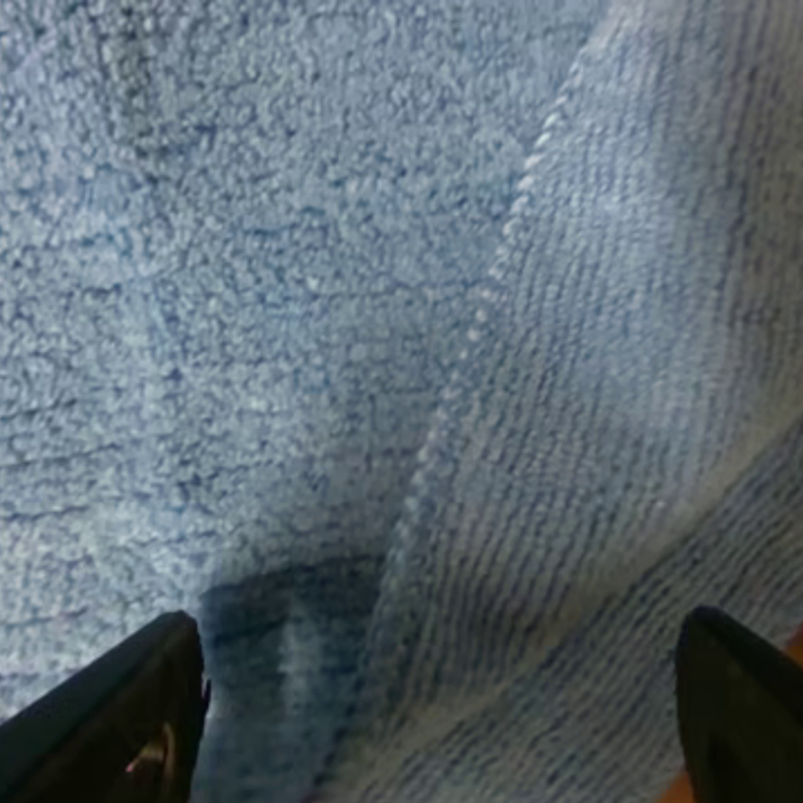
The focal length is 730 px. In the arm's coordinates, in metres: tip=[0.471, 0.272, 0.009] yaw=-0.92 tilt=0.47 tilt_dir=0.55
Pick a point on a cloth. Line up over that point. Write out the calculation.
Cloth: pixel (420, 333)
Going straight down, the gripper lands at: (428, 660)
Error right in the picture ≈ -0.002 m
Error up in the picture ≈ 0.044 m
Picture right, in the arm's axes = (cos(yaw), sin(yaw)) = (cos(-0.92), sin(-0.92)) = (0.606, -0.796)
Picture up, in the arm's axes = (-sin(yaw), cos(yaw)) = (0.796, 0.606)
Move = error right * picture right + error up * picture up = -0.002 * (0.606, -0.796) + 0.044 * (0.796, 0.606) = (0.034, 0.028) m
Target = tip + move = (0.471, 0.272) + (0.034, 0.028) = (0.505, 0.300) m
Distance to move = sqrt(0.034^2 + 0.028^2) = 0.044 m
Lined up already (within 0.02 m)? 0.044 >= 0.02, so no
